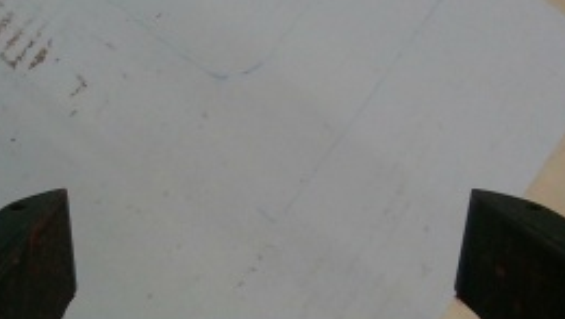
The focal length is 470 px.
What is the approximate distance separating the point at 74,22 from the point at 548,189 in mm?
331

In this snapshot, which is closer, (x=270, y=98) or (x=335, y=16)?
(x=270, y=98)

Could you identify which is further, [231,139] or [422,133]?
[422,133]

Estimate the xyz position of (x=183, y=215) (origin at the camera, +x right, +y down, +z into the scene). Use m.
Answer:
(-0.061, 0.035, 0.285)

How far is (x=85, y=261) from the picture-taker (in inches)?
10.56

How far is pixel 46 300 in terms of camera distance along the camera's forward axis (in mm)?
80

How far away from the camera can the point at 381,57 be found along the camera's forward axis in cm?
33.1

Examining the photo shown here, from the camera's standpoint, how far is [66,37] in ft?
0.965

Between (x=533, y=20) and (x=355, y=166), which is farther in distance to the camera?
(x=533, y=20)

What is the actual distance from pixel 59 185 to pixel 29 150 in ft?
0.096

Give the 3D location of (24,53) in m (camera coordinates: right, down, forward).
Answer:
(-0.164, -0.069, 0.287)

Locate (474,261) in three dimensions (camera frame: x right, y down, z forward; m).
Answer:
(0.037, 0.020, 0.095)

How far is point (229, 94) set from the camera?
0.306m

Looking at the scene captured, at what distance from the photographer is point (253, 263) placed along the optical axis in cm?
28.7

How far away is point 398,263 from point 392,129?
0.285 ft

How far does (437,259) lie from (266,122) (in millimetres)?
139

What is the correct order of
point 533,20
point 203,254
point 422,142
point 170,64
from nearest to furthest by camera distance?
point 203,254, point 170,64, point 422,142, point 533,20

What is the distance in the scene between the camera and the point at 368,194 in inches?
12.20

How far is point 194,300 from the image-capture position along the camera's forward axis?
0.904 ft

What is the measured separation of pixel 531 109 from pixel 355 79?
12.2cm

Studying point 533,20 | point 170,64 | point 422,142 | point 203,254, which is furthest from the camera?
point 533,20

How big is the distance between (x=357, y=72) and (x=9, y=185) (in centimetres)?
23.3

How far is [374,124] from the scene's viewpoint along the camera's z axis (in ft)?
1.051
